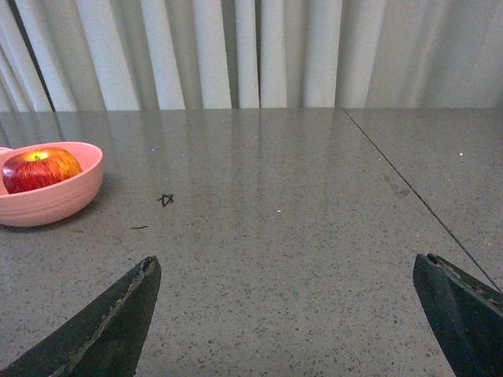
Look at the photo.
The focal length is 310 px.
Is the apple at pixel (34, 169) left or right of the gripper, and by how much, in cm? Just the number. Positive means right.
-24.0
how far left-right is the bowl at pixel (48, 204) relative to the hand
(in cm) Just the number. Use signs: + is right.
-20.5
how far in front of the tool tip is the bowl at pixel (48, 204), along the approach
(in cm) Just the number.
17.6
